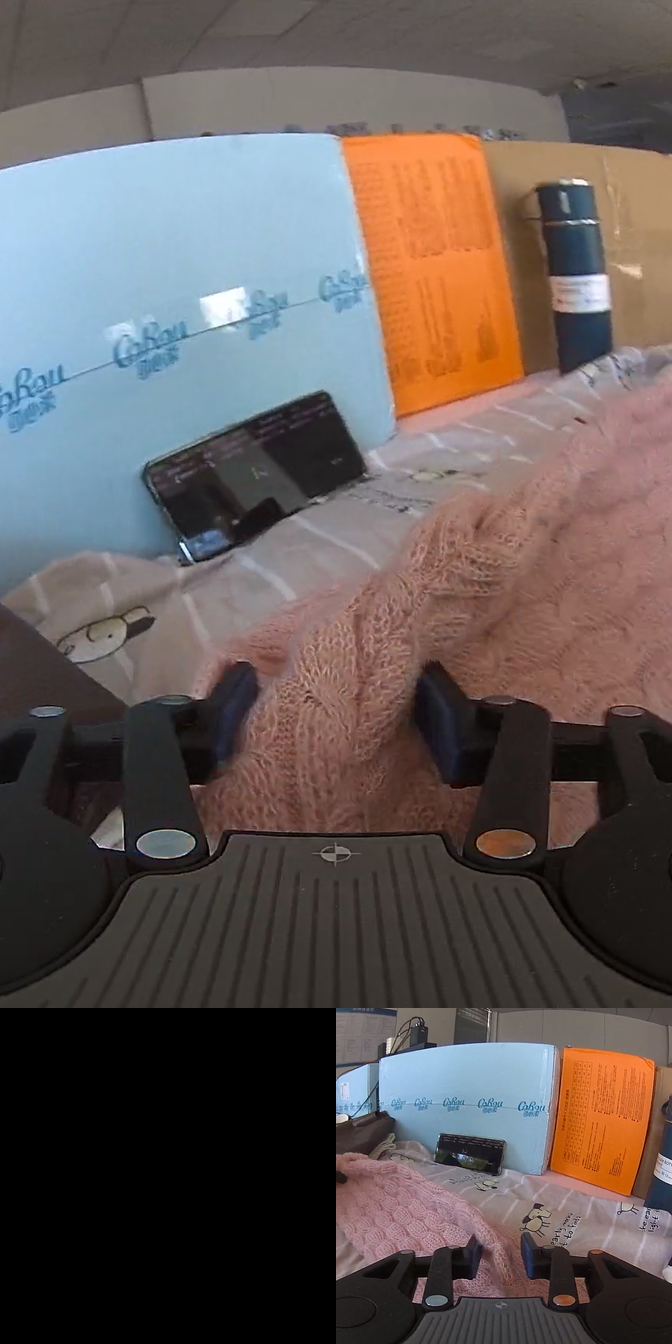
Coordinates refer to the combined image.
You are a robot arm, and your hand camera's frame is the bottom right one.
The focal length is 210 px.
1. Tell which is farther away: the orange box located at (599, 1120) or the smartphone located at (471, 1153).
The smartphone is farther.
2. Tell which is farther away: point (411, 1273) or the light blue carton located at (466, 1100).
The light blue carton located at (466, 1100) is farther.
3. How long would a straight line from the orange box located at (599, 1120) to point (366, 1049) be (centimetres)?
I get 263.2 centimetres.
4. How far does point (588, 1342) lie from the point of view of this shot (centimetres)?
Depth: 3.8 centimetres.
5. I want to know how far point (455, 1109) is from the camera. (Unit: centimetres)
Around 45.2 centimetres.
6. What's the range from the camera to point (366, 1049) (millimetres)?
Looks like 1805 millimetres.
